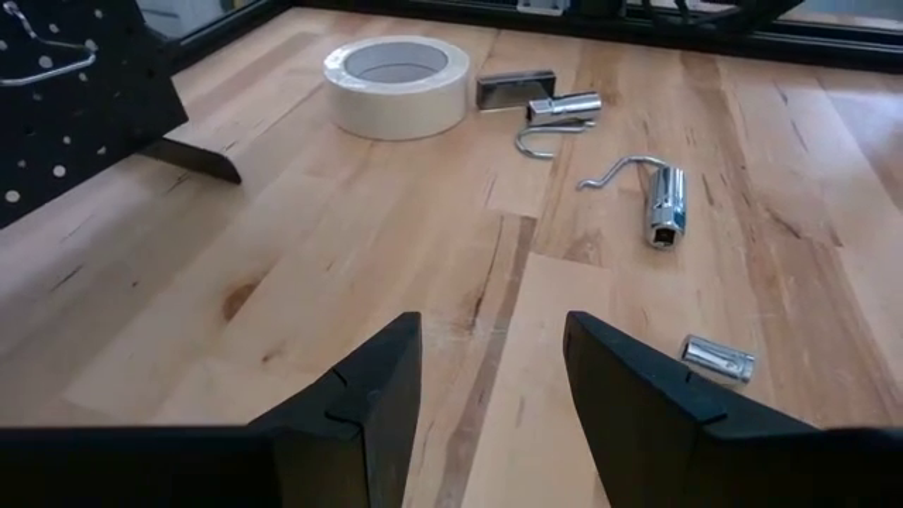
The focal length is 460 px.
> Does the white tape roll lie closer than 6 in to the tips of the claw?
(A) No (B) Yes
A
